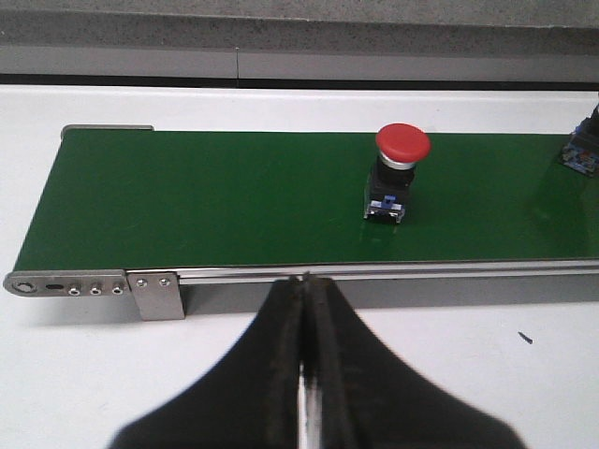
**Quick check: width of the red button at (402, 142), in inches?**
Approximately 1.5 in.

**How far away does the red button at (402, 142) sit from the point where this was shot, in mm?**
It's 326 mm away.

